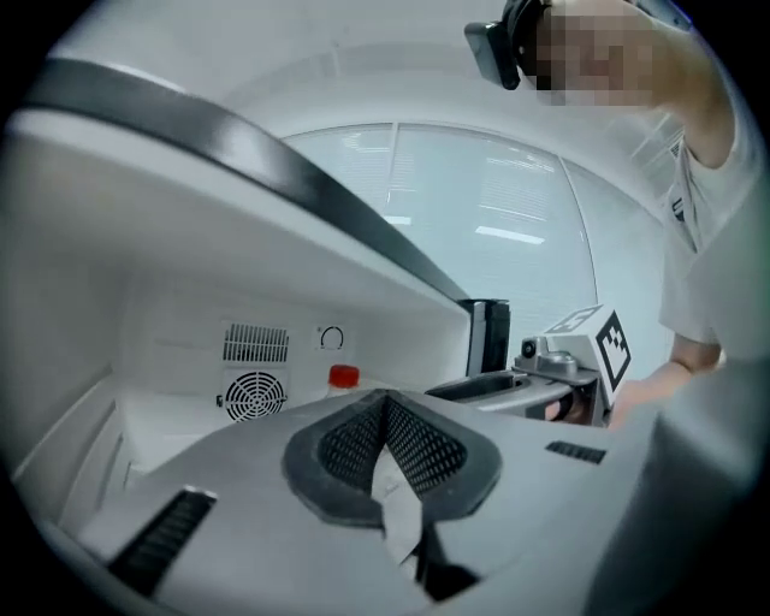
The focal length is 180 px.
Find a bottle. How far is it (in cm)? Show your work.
Pixel: (343, 377)
Opposite edges: (329, 380), (359, 380)
Size in pixels = 359 - 329 = 30 px
Actual size: about 2.9 cm
Distance = focal length * actual size / size in pixels = 180 * 2.9 / 30 = 17.4 cm
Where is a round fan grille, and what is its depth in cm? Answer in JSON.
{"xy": [255, 395], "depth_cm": 19.8}
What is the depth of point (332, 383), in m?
0.163
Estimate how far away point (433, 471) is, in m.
0.062
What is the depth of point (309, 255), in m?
0.074
